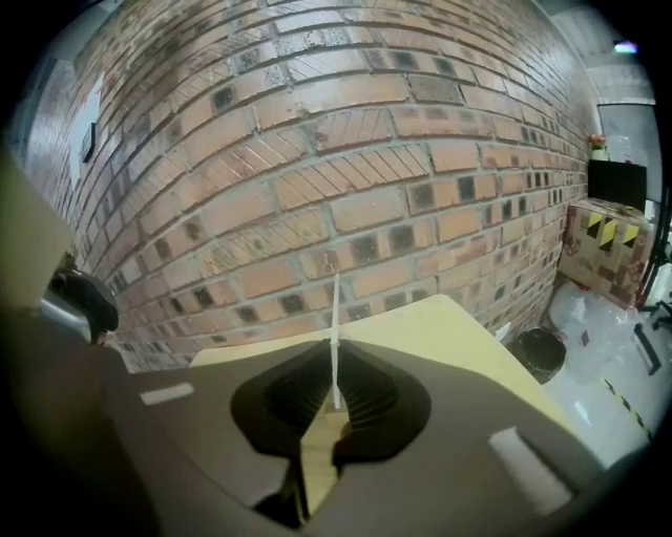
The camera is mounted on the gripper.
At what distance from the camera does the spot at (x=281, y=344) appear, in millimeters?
The camera is 297 mm from the spot at (x=281, y=344).
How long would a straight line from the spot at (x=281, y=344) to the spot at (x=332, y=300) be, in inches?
I get 5.7 in.
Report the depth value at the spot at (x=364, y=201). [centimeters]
22.5 cm from the camera.
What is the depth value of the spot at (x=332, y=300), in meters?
Approximately 0.283 m.
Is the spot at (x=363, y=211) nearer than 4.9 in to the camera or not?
No
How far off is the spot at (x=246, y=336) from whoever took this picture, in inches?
Close to 12.0 in.
